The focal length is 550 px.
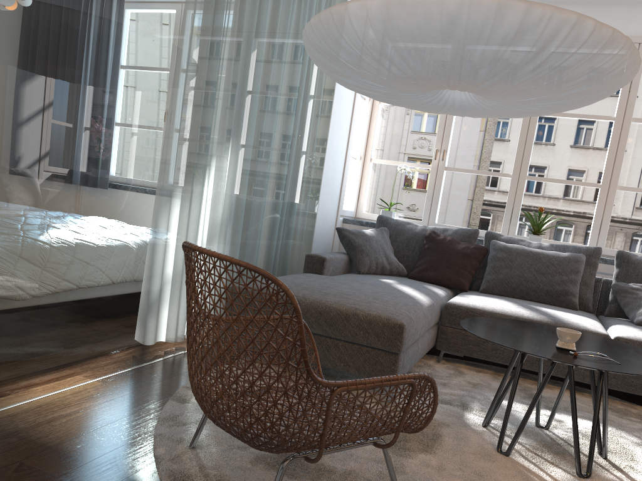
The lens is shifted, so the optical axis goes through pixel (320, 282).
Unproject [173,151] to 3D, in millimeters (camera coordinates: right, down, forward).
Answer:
(-687, -609, 2590)

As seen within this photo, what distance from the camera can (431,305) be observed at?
10.7 feet

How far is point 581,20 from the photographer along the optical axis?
6.15 feet

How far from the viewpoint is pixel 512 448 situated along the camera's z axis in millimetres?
2182

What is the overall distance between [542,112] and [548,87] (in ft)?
1.39

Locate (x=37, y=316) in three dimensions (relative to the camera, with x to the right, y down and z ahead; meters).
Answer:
(-1.04, 0.13, 2.04)

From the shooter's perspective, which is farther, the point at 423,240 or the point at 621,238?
the point at 621,238

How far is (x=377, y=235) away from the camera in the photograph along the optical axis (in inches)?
168

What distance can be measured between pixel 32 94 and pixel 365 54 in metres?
1.23

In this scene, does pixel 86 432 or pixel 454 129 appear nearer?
pixel 86 432

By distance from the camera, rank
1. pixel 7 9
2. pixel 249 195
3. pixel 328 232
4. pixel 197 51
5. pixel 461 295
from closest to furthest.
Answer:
pixel 7 9 → pixel 197 51 → pixel 249 195 → pixel 461 295 → pixel 328 232

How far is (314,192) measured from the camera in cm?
422

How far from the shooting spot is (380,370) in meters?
2.63

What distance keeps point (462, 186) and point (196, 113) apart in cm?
5942

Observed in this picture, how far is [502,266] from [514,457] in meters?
2.02

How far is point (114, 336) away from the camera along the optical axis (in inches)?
96.3

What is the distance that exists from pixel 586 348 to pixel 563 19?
123cm

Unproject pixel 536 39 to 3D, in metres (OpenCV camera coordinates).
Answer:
(0.74, -0.83, 1.91)

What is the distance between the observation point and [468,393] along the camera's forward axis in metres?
2.96

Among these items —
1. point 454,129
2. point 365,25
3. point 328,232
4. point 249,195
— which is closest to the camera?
point 365,25

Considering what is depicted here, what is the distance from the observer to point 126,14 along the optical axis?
217cm

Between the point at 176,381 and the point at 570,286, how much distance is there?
107 inches
